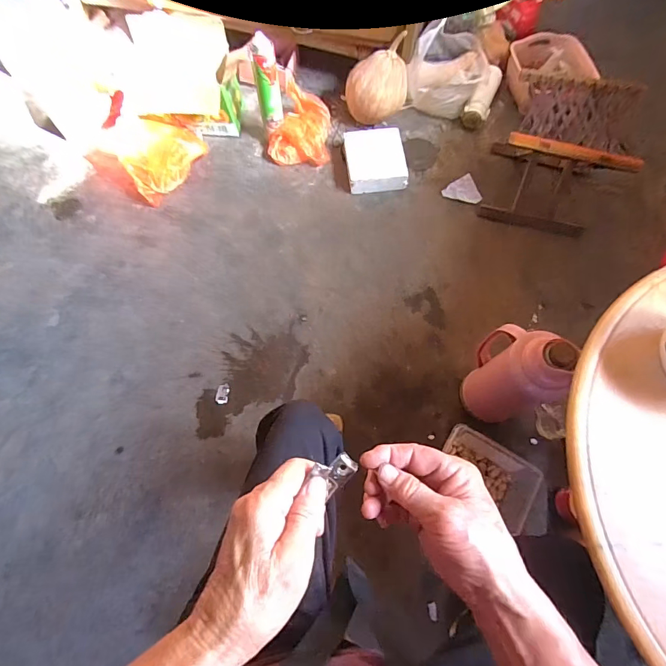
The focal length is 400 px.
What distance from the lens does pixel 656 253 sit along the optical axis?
3.383ft

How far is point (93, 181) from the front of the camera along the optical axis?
3.830ft

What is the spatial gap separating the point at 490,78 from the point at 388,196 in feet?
1.48

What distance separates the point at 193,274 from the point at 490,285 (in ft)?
2.63

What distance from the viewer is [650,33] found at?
135.1 cm

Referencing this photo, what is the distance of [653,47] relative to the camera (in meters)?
1.34

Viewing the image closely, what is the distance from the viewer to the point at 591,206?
1.11 metres

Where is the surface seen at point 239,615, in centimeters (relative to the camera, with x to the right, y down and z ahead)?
(-5.1, 15.4, 21.8)

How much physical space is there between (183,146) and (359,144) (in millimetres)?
494

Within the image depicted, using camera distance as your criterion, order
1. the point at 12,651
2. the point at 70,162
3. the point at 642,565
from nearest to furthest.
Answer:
the point at 642,565 → the point at 12,651 → the point at 70,162

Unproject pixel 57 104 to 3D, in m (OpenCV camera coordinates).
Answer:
(-0.823, -0.683, 1.198)

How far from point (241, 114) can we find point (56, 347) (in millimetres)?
863

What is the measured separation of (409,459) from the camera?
0.969 ft

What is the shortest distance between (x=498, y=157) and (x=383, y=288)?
0.53 meters

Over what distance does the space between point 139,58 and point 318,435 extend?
3.860 ft

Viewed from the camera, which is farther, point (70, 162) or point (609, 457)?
point (70, 162)

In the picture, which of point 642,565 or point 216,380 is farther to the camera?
point 216,380

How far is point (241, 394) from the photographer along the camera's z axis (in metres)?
0.98

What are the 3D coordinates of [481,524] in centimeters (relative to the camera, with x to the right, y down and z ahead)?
(9.8, 12.5, 26.3)

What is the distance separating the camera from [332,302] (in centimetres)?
104.2

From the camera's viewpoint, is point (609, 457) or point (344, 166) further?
point (344, 166)

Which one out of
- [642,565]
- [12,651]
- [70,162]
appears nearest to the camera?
[642,565]

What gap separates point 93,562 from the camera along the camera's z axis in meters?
0.84
